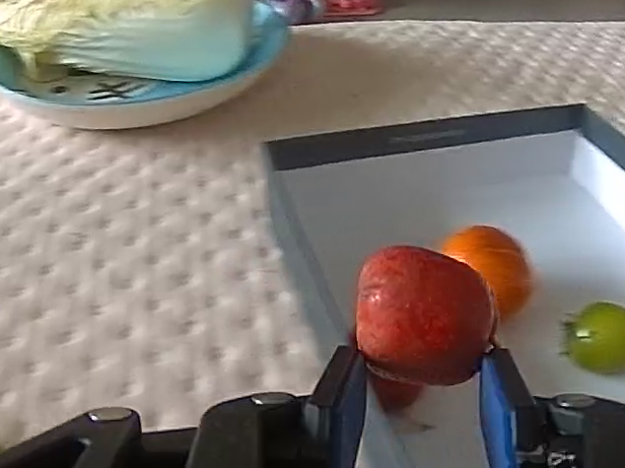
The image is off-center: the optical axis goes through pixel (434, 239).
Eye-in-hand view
What is the position of the red apple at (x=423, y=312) in centimeters, measured from the camera along the axes x right, y down, z forward?
(0.0, 2.4, 14.7)
